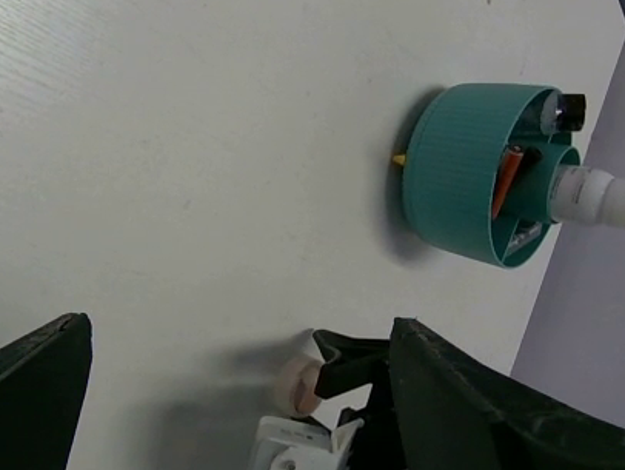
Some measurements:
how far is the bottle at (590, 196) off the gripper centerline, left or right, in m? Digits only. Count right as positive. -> +0.245
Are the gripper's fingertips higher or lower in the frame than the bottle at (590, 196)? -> lower
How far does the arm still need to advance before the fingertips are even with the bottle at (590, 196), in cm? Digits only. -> 23.4
